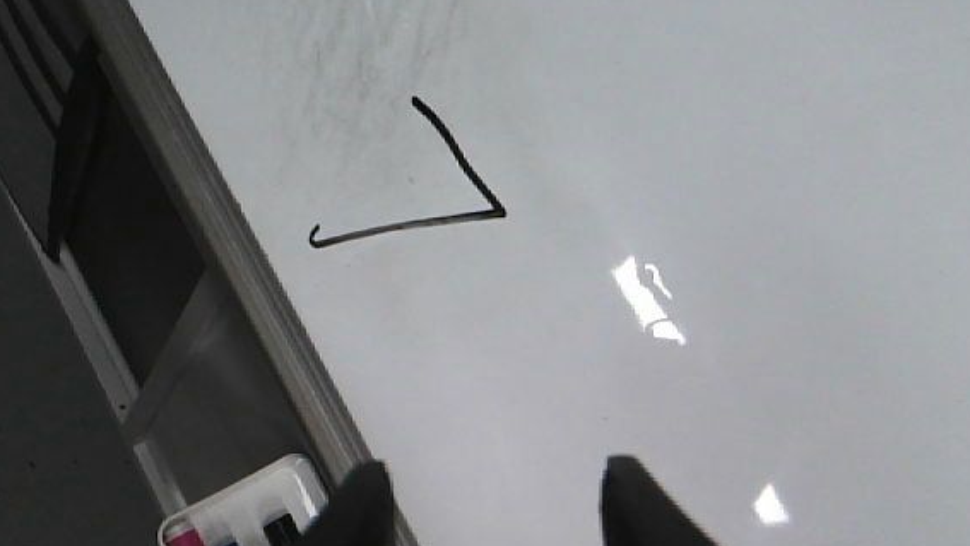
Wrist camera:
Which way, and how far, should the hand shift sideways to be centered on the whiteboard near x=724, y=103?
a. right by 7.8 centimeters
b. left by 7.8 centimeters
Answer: a
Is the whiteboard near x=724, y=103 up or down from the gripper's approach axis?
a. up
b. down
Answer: a
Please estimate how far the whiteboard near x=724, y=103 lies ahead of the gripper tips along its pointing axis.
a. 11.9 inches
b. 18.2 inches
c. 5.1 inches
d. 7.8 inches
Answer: d
